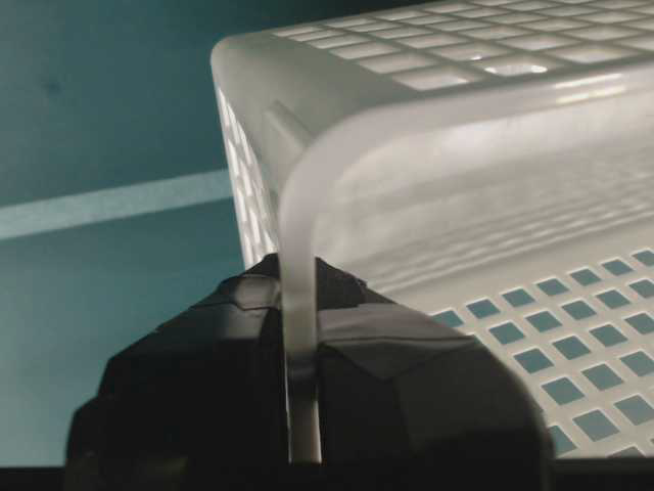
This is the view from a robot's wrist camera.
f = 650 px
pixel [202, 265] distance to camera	27.5 centimeters.
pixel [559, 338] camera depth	24.9 centimeters.
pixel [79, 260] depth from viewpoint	25.5 centimeters.
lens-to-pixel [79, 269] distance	25.7 centimeters.
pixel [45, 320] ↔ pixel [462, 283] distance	17.1 centimeters.
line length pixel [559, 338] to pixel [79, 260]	18.9 centimeters.
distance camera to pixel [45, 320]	26.4 centimeters.
